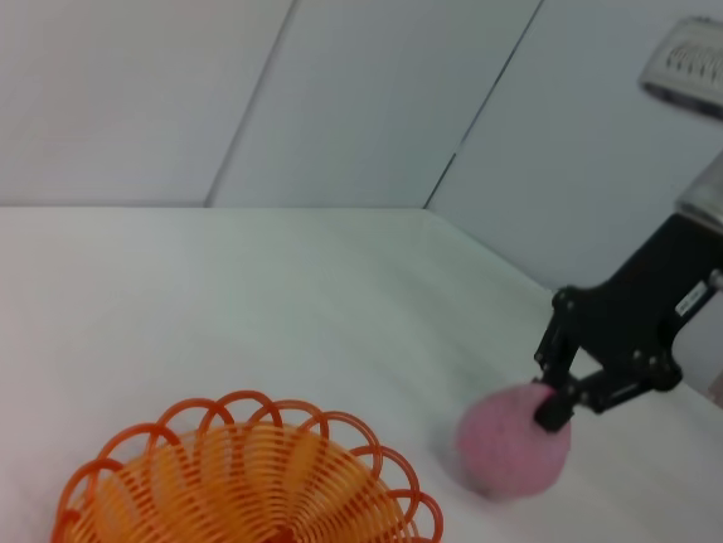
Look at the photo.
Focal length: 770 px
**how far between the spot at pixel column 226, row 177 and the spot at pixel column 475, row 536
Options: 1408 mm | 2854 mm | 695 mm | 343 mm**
343 mm

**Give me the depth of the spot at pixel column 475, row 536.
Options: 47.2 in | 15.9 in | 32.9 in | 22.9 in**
15.9 in

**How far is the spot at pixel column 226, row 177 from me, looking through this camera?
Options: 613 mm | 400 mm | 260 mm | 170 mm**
613 mm

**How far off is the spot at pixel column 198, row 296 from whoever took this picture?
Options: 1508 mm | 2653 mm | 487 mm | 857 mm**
487 mm

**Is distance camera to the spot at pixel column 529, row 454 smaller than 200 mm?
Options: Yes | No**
No

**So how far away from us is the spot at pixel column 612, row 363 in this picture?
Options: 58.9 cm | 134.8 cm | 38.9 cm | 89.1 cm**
38.9 cm

